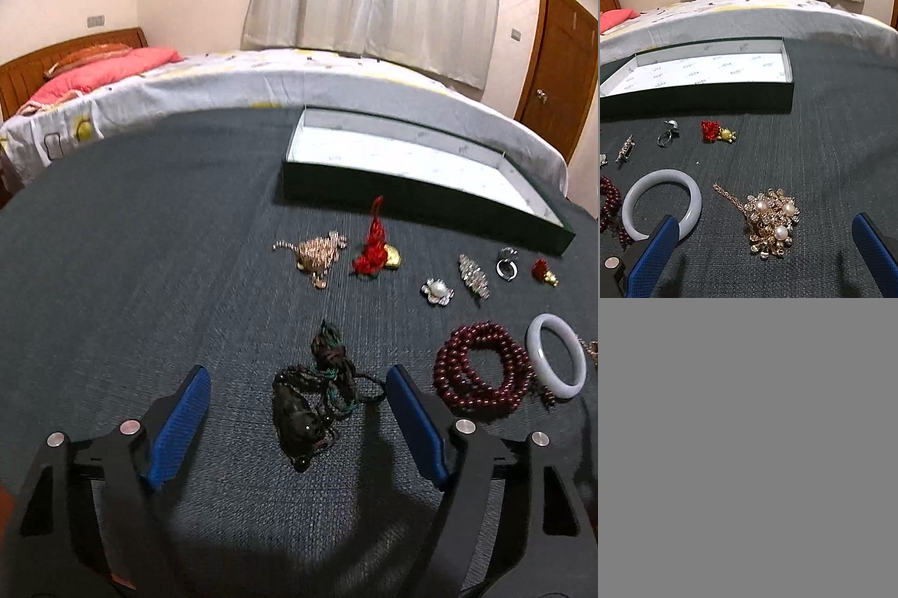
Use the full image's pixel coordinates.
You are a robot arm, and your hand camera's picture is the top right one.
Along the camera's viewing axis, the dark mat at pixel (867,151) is 186 mm out.
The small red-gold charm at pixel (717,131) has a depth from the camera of 213 mm.
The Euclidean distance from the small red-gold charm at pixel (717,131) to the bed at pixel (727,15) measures 506 mm.
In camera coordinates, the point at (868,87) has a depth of 282 mm.
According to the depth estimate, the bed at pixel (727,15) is 544 mm from the camera.
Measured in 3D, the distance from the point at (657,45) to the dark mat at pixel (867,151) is 685 mm.
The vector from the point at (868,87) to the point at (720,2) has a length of 1038 mm.
